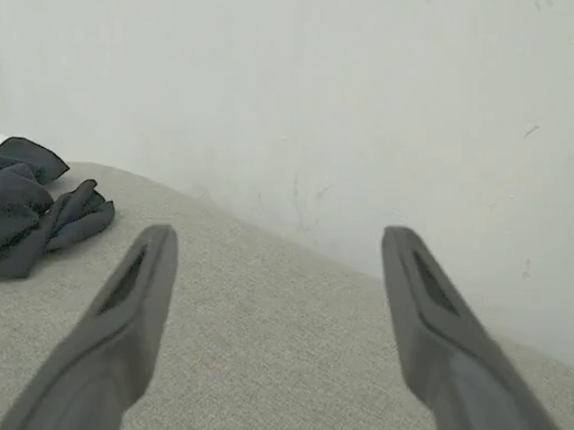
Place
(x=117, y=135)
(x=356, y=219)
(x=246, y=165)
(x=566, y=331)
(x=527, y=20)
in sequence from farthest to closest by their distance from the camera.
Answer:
(x=117, y=135) → (x=246, y=165) → (x=356, y=219) → (x=566, y=331) → (x=527, y=20)

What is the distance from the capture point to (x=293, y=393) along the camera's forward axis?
1.046 ft

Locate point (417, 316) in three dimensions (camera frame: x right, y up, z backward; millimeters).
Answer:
(21, -16, -88)

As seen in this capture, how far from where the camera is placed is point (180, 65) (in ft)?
2.229

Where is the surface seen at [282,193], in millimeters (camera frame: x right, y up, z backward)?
(-7, 26, -650)

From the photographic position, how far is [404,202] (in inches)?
21.61

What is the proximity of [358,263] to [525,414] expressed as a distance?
546 millimetres

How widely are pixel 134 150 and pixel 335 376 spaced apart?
22.45 inches

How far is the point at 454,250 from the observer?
533 millimetres

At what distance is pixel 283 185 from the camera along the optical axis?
64.3 cm

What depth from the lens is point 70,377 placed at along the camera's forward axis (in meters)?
0.076

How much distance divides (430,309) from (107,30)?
76.6 centimetres

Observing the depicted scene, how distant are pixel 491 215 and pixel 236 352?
0.277 m

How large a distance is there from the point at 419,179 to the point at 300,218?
16.8 centimetres

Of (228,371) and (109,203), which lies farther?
(109,203)

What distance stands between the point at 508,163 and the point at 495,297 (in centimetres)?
13.4

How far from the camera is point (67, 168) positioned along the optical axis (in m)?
0.571

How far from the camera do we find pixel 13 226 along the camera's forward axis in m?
0.406

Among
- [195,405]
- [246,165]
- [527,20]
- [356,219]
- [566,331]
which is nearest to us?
[195,405]

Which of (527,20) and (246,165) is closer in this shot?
(527,20)

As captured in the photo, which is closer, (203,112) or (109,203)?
(109,203)

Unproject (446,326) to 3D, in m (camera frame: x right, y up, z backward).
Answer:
(0.024, -0.017, -0.085)

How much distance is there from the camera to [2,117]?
3.409 feet
